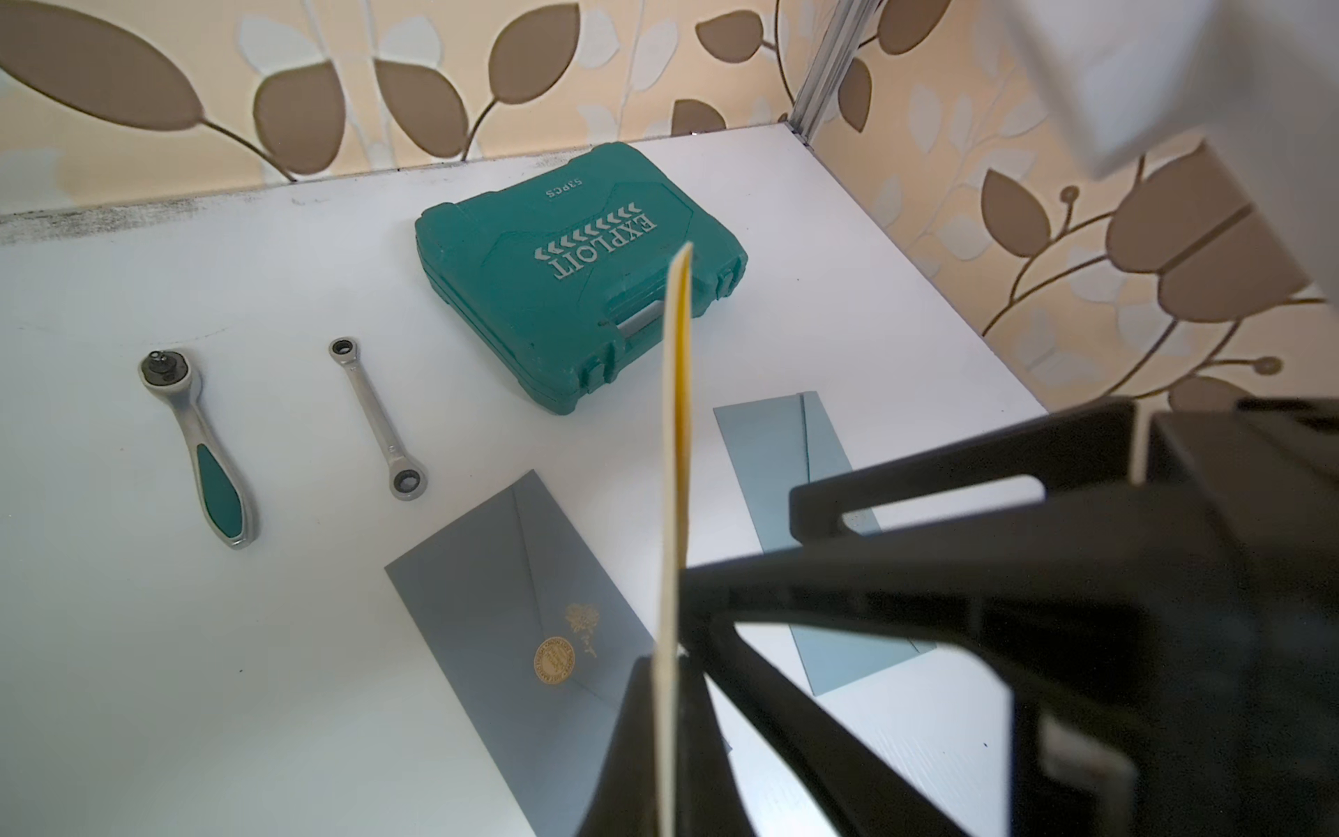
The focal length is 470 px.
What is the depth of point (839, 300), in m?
0.53
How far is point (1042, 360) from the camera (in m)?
0.58
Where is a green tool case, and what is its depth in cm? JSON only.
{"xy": [546, 257], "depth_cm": 38.6}
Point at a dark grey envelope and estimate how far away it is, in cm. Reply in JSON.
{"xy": [490, 582], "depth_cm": 30.9}
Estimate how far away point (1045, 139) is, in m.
0.51
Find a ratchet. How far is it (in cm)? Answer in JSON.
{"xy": [406, 472], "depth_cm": 32.6}
